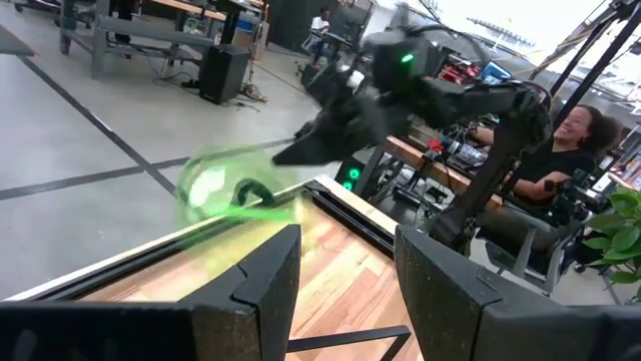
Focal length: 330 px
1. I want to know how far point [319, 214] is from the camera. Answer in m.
The camera is 0.828 m from point [319, 214].
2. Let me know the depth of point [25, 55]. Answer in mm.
That's 2757 mm.
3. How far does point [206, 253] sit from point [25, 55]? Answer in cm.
The distance is about 343.0 cm.
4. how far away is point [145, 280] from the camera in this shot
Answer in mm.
Point [145, 280] sits about 478 mm away.
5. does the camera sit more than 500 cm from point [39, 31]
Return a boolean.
false
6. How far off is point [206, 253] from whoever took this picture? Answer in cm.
Estimated at 57.1 cm.
